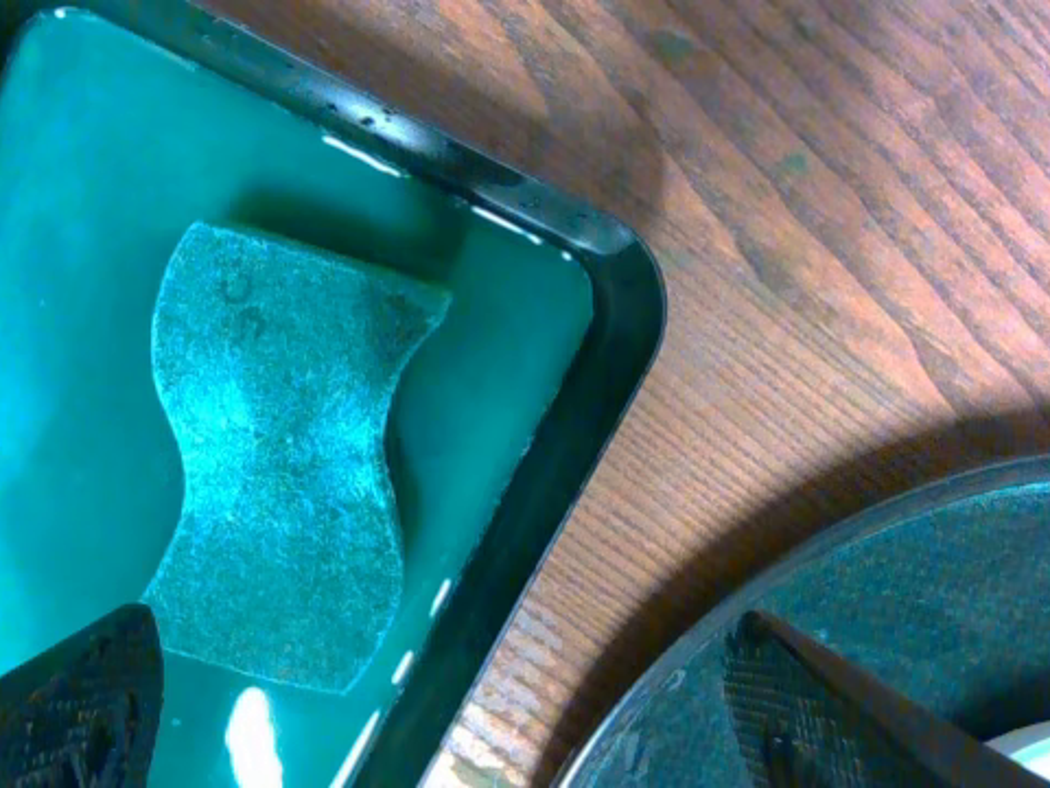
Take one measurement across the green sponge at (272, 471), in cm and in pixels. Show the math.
Physical span ≈ 11.5 cm
Edges: (237, 672), (312, 247)
Apparent span = √((312 - 237)² + (672 - 247)²) = 432 px
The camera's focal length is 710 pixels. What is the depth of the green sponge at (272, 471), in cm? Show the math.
Distance = focal length × physical span / apparent span = 710 × 11.5 / 432 = 18.9 cm
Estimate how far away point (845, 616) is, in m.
0.220
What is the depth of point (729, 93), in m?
0.199
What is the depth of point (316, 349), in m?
0.176
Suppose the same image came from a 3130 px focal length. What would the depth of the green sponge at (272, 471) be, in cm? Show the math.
Distance = focal length × physical span / apparent span = 3130 × 11.5 / 432 = 83.3 cm
